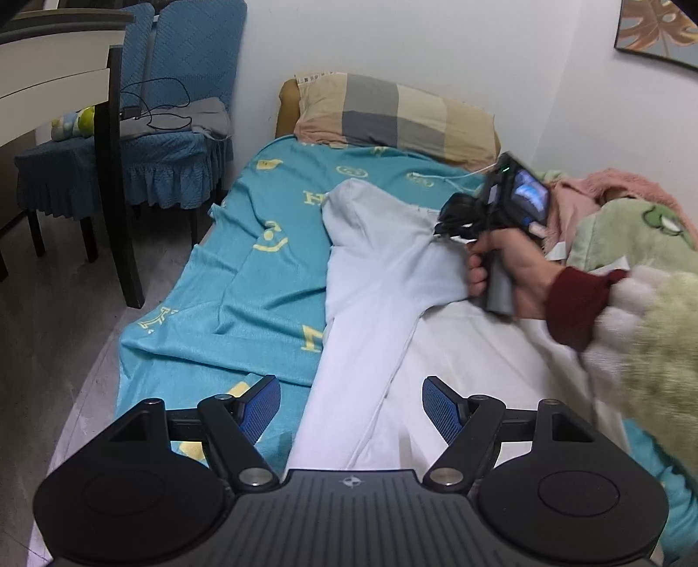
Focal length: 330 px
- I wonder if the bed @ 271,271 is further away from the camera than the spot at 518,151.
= nope
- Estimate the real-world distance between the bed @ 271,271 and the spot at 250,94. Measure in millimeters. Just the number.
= 1041
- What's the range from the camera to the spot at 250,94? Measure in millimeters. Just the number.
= 1004
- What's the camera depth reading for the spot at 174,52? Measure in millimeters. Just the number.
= 788
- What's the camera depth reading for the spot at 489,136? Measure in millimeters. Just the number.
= 992
